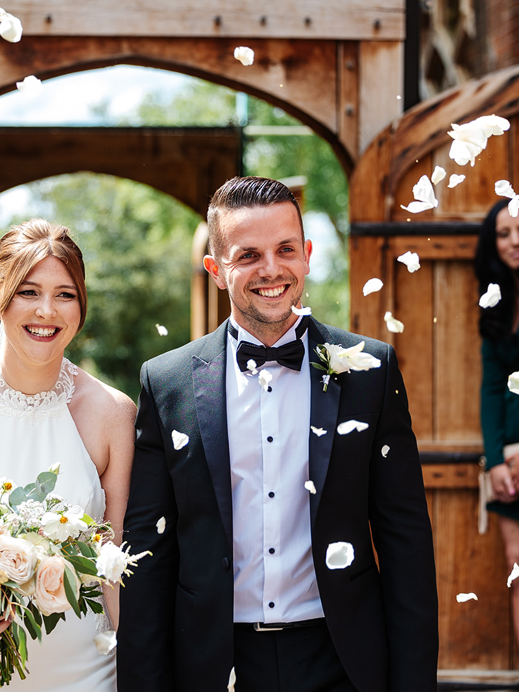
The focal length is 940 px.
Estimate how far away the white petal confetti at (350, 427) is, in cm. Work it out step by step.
Edge pixels: (336, 429), (368, 423)
Actual size ~ 8.6 cm
Apparent size = sqrt((368 - 336)**2 + (429 - 423)**2) = 33 px
Depth = focal length * actual size / apparent size = 940 * 8.6 / 33 = 245.0 cm
